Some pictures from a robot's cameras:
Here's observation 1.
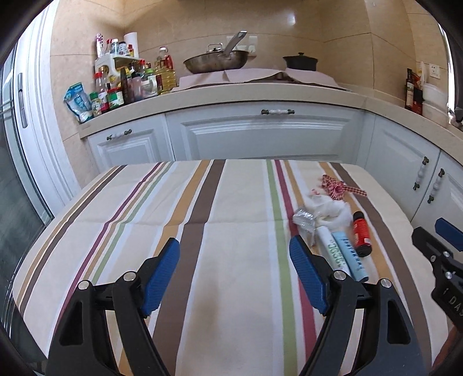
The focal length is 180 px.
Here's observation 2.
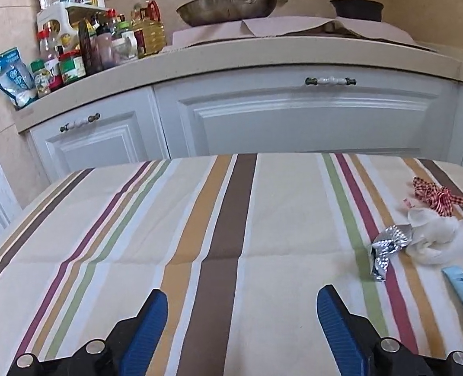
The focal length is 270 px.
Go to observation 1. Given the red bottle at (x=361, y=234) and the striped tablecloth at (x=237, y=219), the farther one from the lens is the striped tablecloth.
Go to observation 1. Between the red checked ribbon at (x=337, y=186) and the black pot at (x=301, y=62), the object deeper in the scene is the black pot.
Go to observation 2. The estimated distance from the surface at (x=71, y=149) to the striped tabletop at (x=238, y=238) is 58.3 centimetres.
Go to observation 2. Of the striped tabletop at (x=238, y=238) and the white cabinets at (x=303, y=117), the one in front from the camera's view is the striped tabletop.
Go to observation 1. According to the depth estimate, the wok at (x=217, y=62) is 59.6 centimetres from the camera.
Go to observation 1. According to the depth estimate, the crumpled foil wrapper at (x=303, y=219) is 21.9 centimetres from the camera.
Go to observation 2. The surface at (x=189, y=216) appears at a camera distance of 28.1 centimetres.
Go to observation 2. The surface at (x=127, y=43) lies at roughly 61.9 centimetres from the camera.
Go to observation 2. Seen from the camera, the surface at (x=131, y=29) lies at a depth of 69.5 centimetres.
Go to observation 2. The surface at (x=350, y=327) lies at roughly 7.8 centimetres from the camera.
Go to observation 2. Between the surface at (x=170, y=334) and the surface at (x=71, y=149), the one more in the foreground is the surface at (x=170, y=334).
